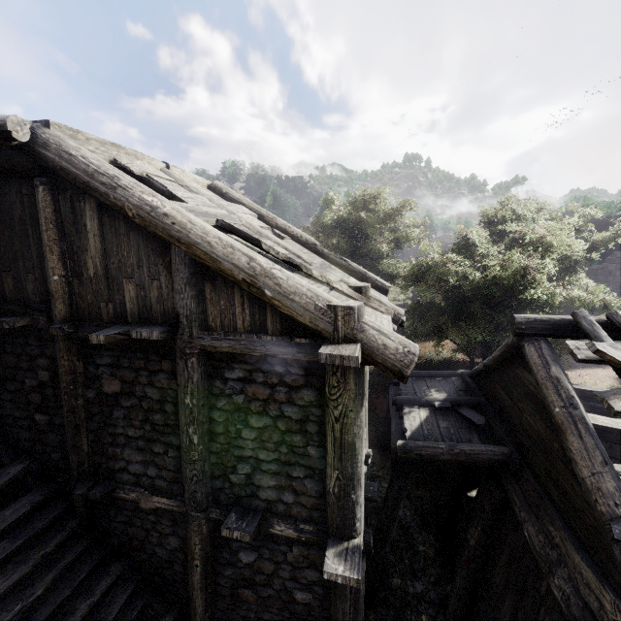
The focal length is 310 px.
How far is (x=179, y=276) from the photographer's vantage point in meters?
4.56

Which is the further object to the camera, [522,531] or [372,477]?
[372,477]

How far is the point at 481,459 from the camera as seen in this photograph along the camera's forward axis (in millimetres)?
6555

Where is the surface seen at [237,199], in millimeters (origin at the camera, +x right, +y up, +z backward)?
(-2107, 3195, -8930)

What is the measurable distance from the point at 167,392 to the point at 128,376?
77cm

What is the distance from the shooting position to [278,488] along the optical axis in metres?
4.83

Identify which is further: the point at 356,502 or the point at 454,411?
the point at 454,411

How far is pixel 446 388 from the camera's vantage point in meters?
9.92

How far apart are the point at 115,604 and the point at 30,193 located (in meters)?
7.00

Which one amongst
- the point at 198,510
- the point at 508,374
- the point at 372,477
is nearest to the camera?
the point at 198,510

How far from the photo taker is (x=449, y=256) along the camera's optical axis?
1184 centimetres

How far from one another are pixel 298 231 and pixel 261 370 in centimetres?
530

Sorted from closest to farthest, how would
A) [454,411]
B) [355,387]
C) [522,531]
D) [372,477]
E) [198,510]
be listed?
[355,387], [198,510], [522,531], [454,411], [372,477]

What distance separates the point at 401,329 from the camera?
2223cm

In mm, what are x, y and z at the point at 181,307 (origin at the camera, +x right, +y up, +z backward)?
(-1910, 50, -4613)

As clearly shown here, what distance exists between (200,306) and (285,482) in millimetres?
3011

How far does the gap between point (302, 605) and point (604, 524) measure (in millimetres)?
4499

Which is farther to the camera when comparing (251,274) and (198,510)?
(198,510)

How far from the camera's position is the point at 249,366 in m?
4.67

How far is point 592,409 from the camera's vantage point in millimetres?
9672

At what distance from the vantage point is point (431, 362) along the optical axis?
17016 mm

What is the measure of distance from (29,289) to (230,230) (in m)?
3.76

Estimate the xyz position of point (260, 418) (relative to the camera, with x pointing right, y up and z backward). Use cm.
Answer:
(-76, -164, -471)
